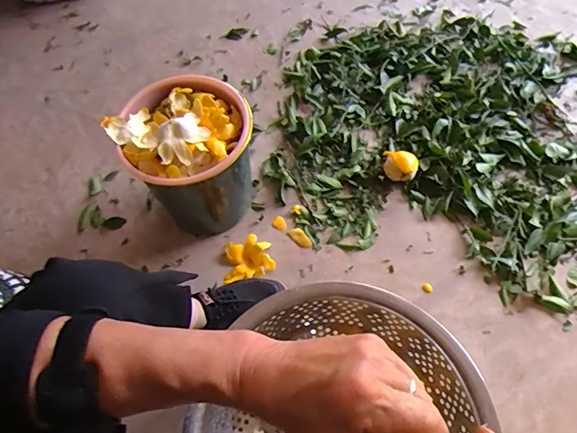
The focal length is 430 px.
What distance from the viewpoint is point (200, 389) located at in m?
0.260

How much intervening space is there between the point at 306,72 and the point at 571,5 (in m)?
0.740

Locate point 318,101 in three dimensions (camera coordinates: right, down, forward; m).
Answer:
(0.070, -0.273, 1.007)

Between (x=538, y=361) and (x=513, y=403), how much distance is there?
87 millimetres

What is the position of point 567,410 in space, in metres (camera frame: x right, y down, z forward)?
(0.451, 0.313, 0.687)

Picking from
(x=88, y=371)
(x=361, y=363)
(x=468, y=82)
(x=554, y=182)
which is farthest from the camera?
(x=468, y=82)

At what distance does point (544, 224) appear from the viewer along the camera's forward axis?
83.4cm

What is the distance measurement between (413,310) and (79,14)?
1.159 m

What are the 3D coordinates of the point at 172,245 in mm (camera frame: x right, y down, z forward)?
(-231, 59, 850)

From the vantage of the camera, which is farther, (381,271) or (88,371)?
(381,271)

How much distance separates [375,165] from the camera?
919mm

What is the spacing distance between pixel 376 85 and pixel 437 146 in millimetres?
219

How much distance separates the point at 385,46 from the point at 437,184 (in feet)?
1.357

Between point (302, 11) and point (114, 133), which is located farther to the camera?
point (302, 11)

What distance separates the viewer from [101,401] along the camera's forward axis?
26.6cm

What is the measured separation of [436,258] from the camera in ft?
2.692

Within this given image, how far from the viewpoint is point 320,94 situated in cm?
101.3

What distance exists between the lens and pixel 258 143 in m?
0.963

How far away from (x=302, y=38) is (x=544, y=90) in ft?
1.959

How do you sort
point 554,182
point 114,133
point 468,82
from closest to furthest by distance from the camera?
point 114,133, point 554,182, point 468,82

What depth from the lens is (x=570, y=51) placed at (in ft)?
3.411

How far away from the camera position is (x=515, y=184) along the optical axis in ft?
2.891

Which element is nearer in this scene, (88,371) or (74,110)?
(88,371)
